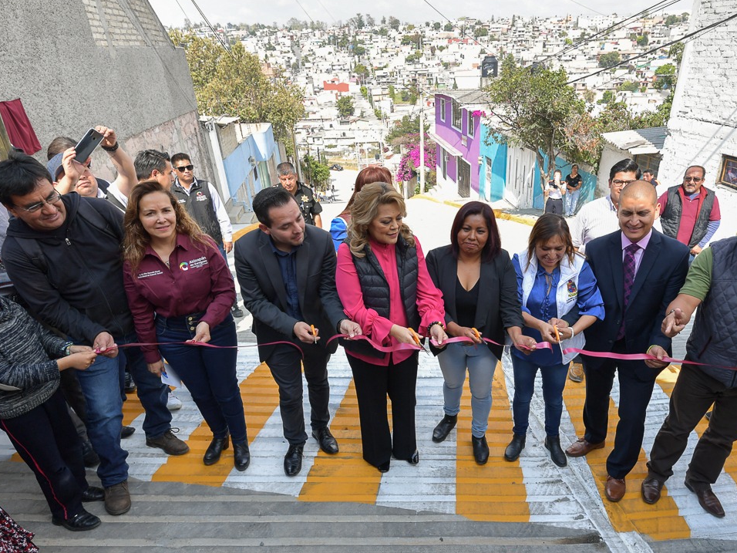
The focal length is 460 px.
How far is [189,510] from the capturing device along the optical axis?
121 inches

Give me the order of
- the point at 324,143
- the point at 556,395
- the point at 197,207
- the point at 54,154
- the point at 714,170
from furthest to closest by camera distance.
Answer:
the point at 324,143 > the point at 714,170 > the point at 197,207 > the point at 54,154 > the point at 556,395

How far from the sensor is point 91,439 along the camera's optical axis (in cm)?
306

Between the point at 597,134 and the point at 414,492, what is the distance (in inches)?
588

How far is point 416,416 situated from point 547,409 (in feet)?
3.69

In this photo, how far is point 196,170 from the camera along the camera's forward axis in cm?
1358

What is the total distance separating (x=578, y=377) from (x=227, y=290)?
342cm

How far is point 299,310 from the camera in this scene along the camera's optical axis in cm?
319

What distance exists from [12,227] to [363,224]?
6.67 feet

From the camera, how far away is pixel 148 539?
112 inches

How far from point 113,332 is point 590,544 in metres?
3.28

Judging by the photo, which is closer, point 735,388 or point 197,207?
point 735,388

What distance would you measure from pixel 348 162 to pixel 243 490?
66.8m

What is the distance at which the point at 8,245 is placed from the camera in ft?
9.09

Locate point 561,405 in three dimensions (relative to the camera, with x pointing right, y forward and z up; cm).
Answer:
(139, 321, -92)

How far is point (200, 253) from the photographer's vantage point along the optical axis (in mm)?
3068

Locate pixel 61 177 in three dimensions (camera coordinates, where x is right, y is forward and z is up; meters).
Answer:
(-2.53, 3.96, 0.82)

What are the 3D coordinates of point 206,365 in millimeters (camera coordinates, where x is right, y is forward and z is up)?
(-1095, 3188, -602)

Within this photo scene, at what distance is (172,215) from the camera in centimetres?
290

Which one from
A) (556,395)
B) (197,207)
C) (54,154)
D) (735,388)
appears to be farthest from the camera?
(197,207)

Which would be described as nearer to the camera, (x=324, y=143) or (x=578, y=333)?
(x=578, y=333)

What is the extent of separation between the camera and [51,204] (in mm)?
2723
